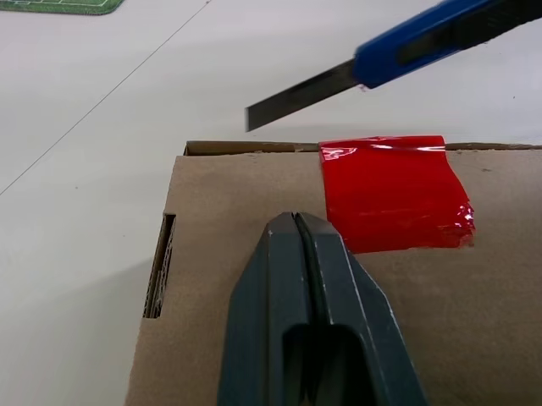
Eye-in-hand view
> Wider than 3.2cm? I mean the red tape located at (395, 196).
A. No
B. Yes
B
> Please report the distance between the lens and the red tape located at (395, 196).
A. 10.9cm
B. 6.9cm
A
